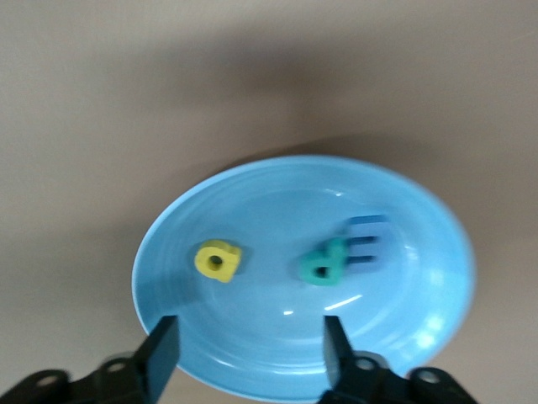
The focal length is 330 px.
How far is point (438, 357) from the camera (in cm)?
25.6
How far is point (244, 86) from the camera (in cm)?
15.6
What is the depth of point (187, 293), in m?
0.207
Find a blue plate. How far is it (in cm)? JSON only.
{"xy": [270, 202], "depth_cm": 17.8}
